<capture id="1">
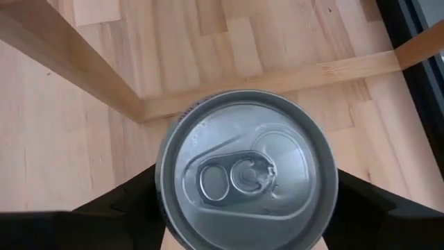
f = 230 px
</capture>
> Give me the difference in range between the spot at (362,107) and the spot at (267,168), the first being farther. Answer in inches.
4.9
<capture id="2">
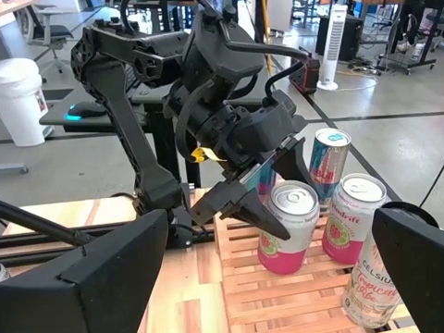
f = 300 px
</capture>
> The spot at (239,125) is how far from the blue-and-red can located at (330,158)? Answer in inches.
7.3
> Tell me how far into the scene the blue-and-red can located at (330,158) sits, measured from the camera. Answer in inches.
16.9
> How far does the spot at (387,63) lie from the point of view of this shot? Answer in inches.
161.5
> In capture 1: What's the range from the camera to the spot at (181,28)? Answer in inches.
8.1
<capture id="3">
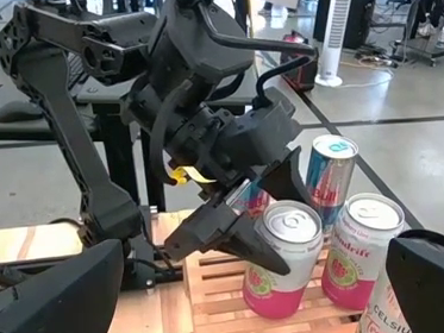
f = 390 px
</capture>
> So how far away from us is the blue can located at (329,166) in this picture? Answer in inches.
17.3
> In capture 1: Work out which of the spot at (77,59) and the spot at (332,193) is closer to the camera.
spot at (332,193)
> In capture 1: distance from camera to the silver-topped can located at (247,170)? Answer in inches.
3.0
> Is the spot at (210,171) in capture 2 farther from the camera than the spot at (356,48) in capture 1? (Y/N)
Y
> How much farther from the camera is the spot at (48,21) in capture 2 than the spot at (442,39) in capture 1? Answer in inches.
134.6
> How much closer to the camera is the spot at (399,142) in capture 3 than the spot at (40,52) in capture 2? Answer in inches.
39.8
